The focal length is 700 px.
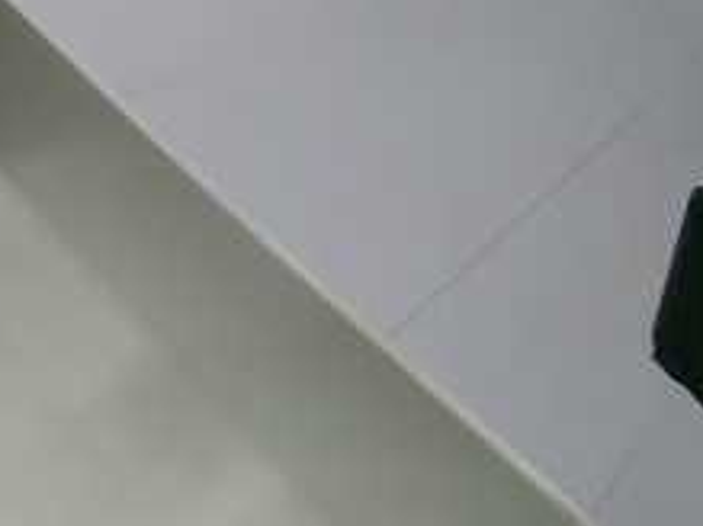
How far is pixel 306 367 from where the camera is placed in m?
0.177

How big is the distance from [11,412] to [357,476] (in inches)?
4.51

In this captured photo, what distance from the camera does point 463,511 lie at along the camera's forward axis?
0.163 metres

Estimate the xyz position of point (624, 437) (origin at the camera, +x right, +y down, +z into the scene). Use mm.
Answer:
(100, 65, 271)

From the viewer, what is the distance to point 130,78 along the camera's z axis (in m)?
0.325

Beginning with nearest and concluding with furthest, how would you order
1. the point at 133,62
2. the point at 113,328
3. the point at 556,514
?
the point at 556,514 < the point at 113,328 < the point at 133,62

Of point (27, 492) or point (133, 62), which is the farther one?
point (133, 62)

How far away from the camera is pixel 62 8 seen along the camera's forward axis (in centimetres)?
34.4

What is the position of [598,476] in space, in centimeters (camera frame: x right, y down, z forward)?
(8.7, 7.6, 25.8)

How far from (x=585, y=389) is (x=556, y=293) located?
0.147 feet

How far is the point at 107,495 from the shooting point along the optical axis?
20.7 cm

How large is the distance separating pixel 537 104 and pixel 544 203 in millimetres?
74

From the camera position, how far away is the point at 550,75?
40.5 cm

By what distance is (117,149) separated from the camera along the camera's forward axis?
0.622 feet

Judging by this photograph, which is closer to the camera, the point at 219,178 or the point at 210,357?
the point at 210,357

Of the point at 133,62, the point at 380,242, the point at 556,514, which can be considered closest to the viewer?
the point at 556,514

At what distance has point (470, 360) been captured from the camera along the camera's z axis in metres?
0.274

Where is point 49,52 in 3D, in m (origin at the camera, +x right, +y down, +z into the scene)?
(-0.086, -0.060, 0.191)

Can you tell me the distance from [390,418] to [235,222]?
0.193 feet

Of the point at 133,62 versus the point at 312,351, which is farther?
the point at 133,62

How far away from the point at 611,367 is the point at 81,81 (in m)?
0.225

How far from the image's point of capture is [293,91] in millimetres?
346

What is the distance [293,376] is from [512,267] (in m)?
0.153
